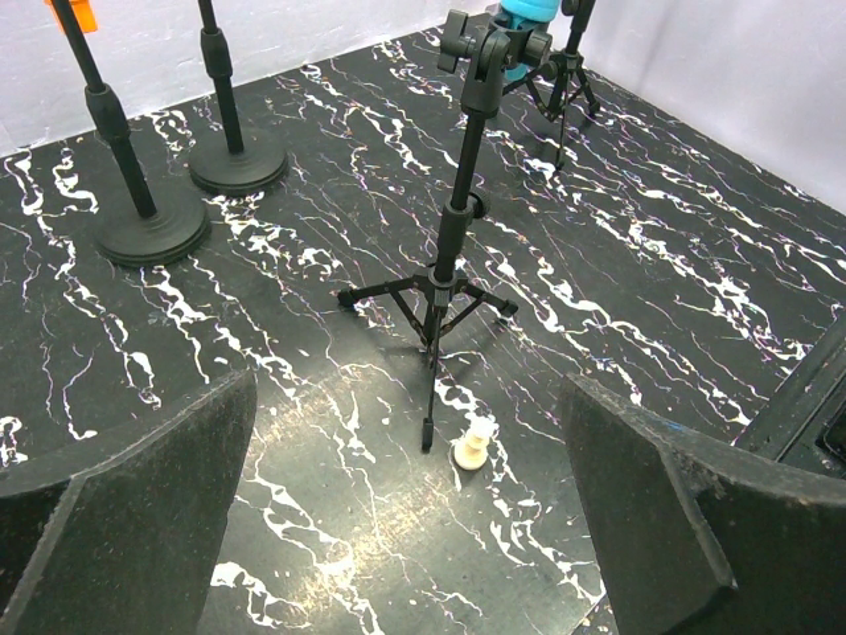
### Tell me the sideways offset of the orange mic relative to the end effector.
left: 24.4 cm

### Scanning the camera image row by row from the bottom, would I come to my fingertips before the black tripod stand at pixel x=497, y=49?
yes

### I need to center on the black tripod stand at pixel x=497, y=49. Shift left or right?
right

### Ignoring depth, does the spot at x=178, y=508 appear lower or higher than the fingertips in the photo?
lower

